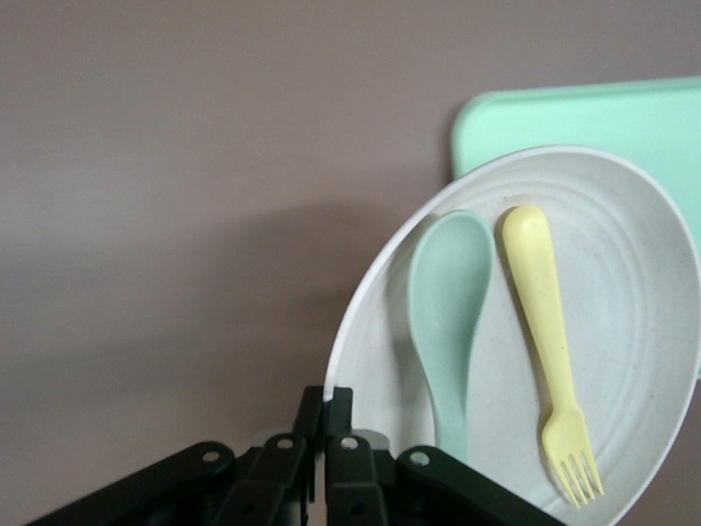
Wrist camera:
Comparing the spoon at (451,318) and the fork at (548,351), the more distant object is the fork.
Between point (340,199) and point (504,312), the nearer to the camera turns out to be point (504,312).
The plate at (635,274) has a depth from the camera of 21 centimetres.
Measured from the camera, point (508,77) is 32 centimetres away.
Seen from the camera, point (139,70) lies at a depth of 28 centimetres.
